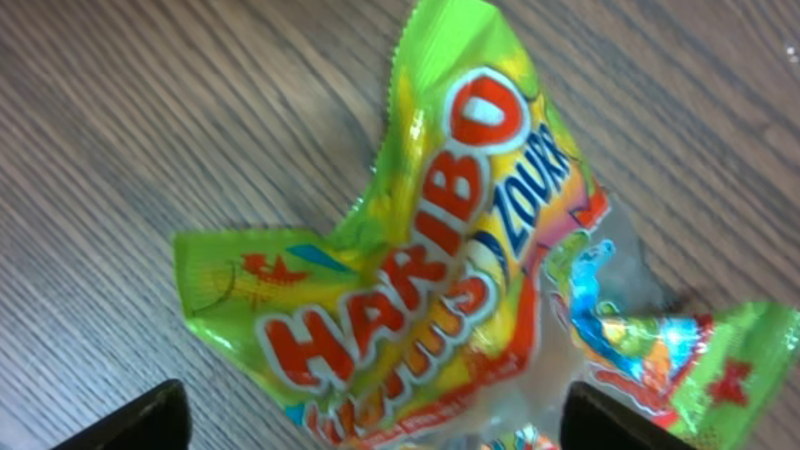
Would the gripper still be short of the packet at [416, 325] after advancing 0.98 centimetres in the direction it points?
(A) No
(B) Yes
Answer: B
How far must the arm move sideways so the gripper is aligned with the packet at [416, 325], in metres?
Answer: right by 0.011 metres
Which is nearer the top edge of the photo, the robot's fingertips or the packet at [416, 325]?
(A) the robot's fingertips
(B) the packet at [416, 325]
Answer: B
